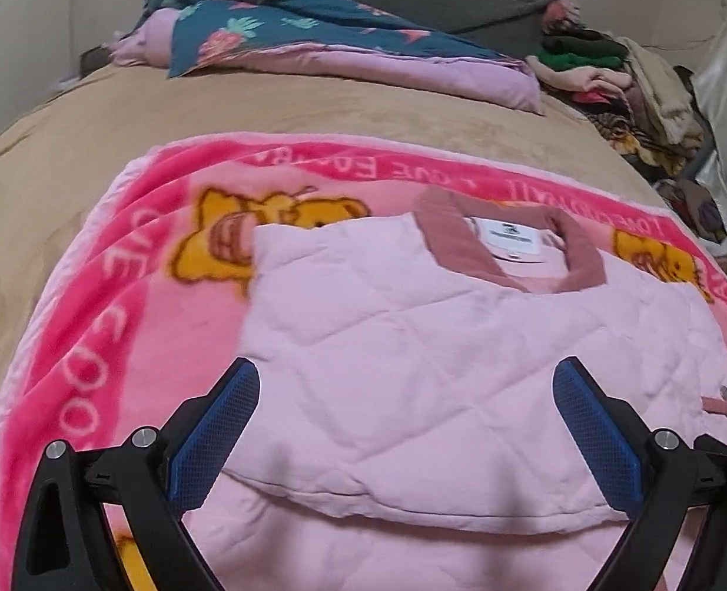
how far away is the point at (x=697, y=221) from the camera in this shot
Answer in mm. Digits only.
1042
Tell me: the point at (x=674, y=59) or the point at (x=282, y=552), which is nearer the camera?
point at (x=282, y=552)
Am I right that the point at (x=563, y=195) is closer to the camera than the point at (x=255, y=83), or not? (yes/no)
Yes.
